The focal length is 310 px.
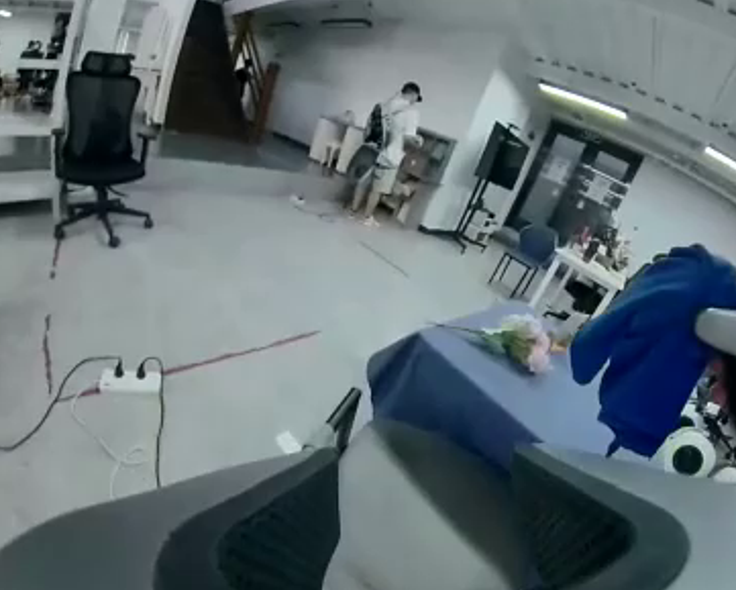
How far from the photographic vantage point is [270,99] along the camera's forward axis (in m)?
4.182

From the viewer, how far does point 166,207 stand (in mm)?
2286

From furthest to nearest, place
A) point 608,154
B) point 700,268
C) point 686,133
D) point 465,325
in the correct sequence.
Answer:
point 608,154 > point 686,133 > point 465,325 > point 700,268

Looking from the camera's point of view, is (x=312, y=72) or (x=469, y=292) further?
(x=312, y=72)

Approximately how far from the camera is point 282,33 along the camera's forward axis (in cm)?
492.1

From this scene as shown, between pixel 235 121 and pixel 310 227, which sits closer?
pixel 310 227

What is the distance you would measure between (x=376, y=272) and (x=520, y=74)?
346.7 centimetres

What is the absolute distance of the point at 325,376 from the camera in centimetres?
134.5

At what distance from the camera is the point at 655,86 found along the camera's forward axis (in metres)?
2.071

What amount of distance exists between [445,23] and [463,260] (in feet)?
10.358

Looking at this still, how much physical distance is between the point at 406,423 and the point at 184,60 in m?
5.289

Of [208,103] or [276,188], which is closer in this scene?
[276,188]

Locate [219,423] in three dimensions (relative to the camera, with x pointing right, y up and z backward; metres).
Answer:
(-0.525, -0.435, -1.004)

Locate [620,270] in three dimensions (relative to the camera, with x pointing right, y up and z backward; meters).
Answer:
(2.617, 0.276, -2.548)

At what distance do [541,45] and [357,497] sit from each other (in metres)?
4.532

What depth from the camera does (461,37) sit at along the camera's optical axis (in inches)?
121.94

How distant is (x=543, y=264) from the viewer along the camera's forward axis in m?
2.749

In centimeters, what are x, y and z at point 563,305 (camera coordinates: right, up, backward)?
(216.8, -11.0, -299.1)

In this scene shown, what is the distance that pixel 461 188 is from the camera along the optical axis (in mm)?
3859

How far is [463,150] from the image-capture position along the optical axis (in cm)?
349.2

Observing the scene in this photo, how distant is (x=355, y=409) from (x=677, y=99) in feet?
14.043

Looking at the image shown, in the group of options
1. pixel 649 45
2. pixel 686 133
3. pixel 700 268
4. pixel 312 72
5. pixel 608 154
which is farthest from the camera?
pixel 312 72

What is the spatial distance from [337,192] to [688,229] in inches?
196.85
